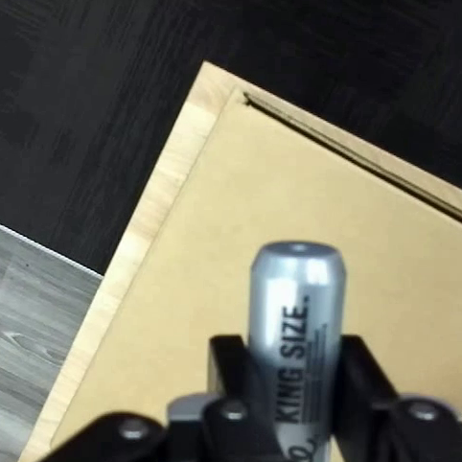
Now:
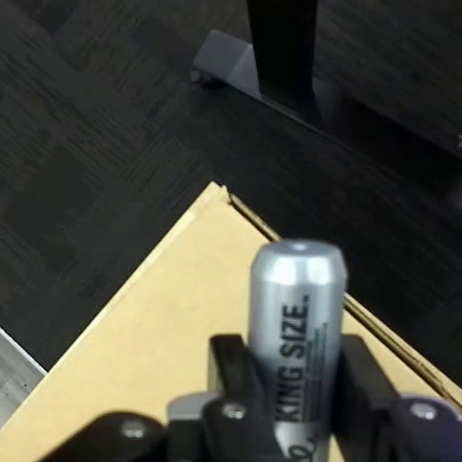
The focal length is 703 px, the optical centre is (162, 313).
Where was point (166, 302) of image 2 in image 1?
[206, 229]
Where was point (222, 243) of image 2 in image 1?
[250, 151]
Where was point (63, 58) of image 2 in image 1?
out of view
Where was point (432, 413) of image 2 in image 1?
on the gripper
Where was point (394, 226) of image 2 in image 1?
out of view
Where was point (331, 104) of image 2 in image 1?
out of view
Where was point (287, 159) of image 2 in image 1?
out of view
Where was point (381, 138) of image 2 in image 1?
out of view
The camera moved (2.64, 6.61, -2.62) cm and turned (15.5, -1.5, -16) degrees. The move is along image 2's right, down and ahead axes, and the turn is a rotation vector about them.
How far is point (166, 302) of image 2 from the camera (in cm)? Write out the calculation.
Match in image 1: (206, 229)
Lens distortion: small
Corrected for the turn = (206, 229) rotated by (-15.5, 1.5, 16) degrees = (220, 436)
Parallax in y = 436 − 302 = 134 px
Pixels from centre = 436 − 313 = 123 px
Depth = (focal length × move down − pixels from centre × move ahead) / parallax = (703 × 6.61 − 123 × (-2.62)) / 134 = (4646.83 − (-322.26)) / 134 = 4969.09 / 134 = 37.1 cm
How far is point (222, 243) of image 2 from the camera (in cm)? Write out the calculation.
Match in image 1: (250, 151)
Lens distortion: small
Corrected for the turn = (250, 151) rotated by (-15.5, 1.5, 16) degrees = (281, 374)
Parallax in y = 374 − 243 = 131 px
Pixels from centre = 374 − 313 = 61 px
Depth = (focal length × move down − pixels from centre × move ahead) / parallax = (703 × 6.61 − 61 × (-2.62)) / 131 = (4646.83 − (-159.82)) / 131 = 4806.65 / 131 = 36.7 cm
